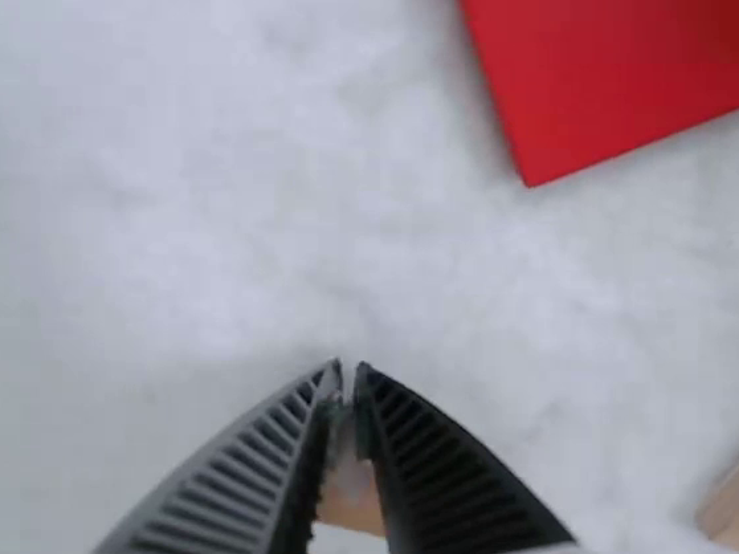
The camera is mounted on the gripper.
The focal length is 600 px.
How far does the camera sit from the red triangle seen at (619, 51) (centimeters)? About 9.7 cm
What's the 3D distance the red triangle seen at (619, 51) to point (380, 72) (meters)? About 0.039 m
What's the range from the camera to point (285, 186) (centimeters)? About 11.5 cm
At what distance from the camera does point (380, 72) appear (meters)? About 0.104 m
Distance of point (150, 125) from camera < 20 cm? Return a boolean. True
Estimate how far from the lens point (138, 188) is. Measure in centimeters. About 11.6 cm
